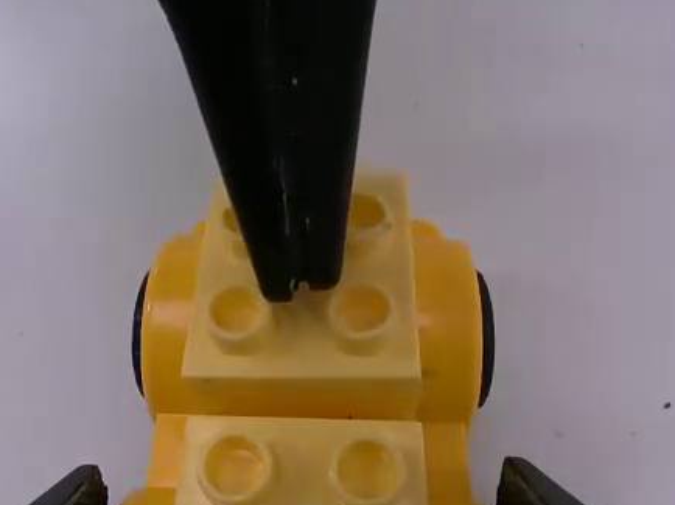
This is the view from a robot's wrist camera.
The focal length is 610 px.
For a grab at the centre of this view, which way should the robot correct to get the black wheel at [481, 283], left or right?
Right
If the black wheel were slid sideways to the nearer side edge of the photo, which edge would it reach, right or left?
Right
